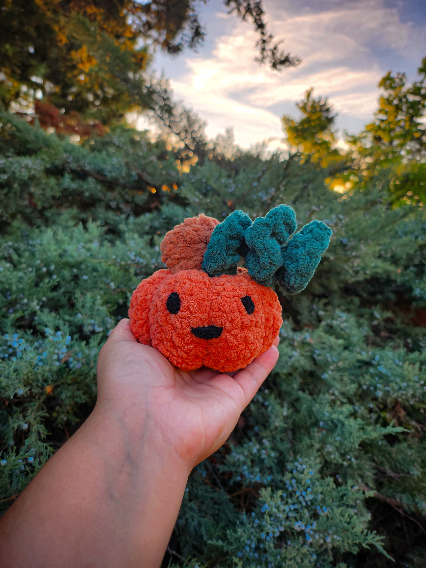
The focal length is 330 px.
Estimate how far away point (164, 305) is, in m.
0.219
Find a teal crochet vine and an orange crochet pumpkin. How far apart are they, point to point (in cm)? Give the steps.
Teal crochet vine: pixel (268, 248), depth ≈ 20.7 cm
Orange crochet pumpkin: pixel (212, 292), depth ≈ 21.8 cm
Gap in the image plane ≈ 4.6 cm
Depth gap = 21.8 - 20.7 = 1.1 cm
Straight-line distance = sqrt(gap in the image plane^2 + depth gap^2) = sqrt(4.6^2 + 1.1^2) = 4.7 cm
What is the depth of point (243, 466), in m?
0.290
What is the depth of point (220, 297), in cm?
21.5
